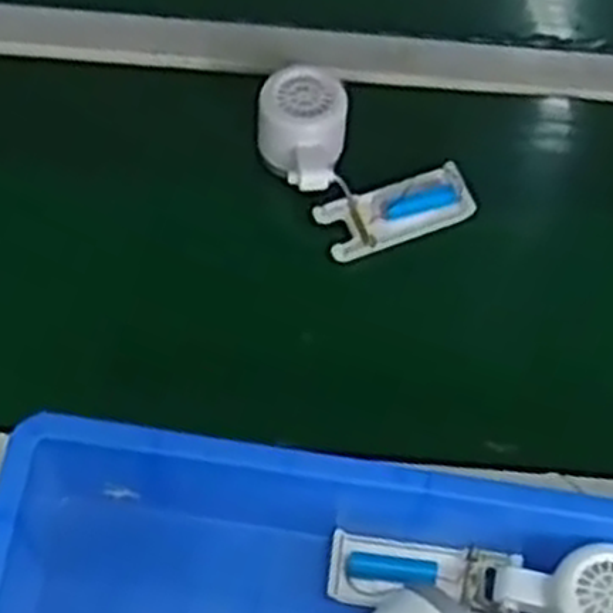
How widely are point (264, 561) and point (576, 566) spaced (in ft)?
0.55

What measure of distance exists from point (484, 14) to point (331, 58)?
17.8 cm

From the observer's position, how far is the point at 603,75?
0.83 meters

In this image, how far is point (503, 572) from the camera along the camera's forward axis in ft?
1.86

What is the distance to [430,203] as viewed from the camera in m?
0.74

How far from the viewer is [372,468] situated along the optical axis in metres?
0.56

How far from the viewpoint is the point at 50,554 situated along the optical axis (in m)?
0.58

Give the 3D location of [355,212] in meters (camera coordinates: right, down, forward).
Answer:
(0.032, -0.060, 0.724)

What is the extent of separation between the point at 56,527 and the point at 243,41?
395mm

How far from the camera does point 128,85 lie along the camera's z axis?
2.655 ft

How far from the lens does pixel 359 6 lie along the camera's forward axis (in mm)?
929

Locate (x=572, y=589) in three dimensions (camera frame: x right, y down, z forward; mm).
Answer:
(137, 146, 544)

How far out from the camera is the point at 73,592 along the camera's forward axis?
0.57m

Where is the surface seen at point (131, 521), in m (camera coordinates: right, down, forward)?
(-0.098, 0.120, 0.594)

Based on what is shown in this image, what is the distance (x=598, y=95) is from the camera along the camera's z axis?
81.8 centimetres
